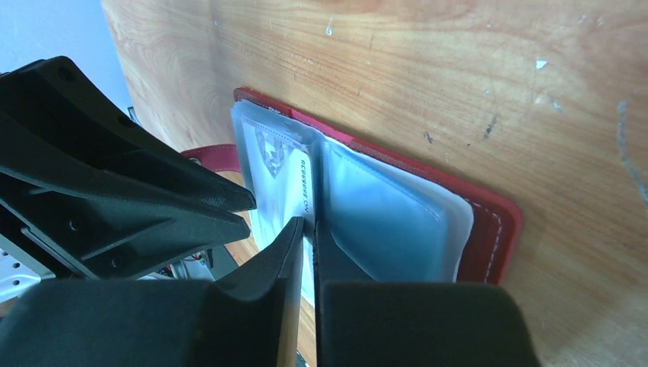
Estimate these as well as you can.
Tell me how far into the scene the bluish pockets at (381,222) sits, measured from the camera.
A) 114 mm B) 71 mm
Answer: A
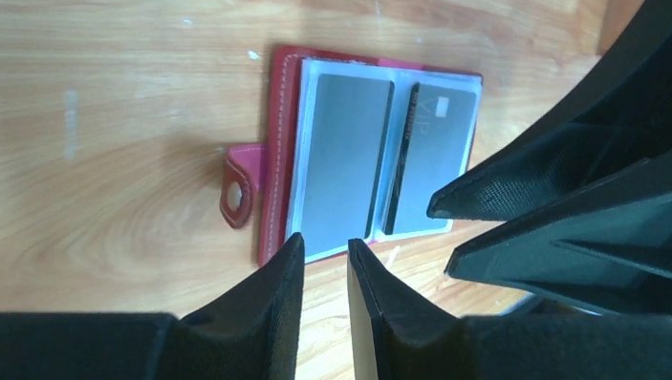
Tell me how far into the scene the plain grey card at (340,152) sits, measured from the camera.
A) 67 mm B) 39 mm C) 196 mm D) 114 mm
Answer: C
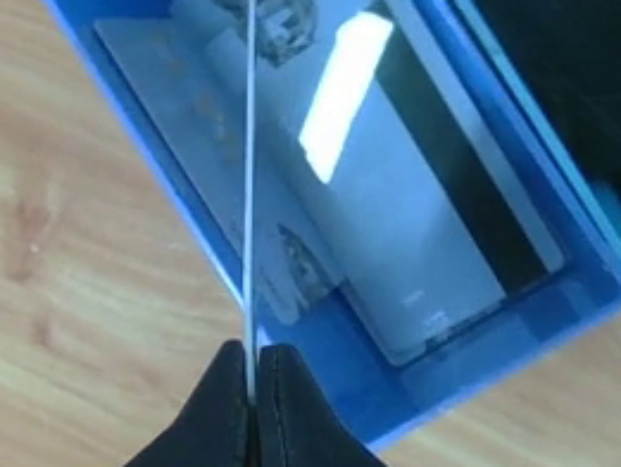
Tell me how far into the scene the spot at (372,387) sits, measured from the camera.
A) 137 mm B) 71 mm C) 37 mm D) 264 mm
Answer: D
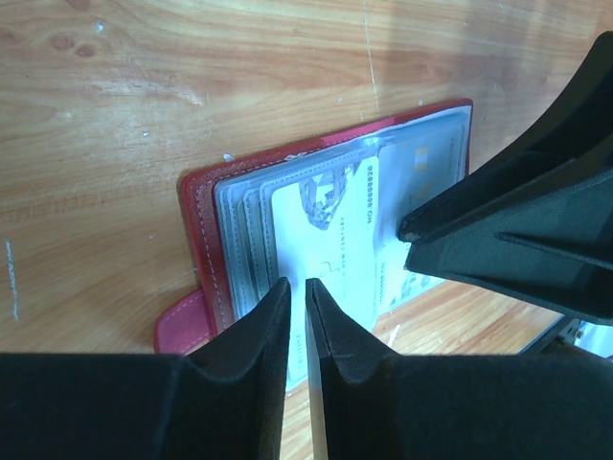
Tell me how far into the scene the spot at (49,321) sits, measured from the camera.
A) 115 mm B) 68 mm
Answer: A
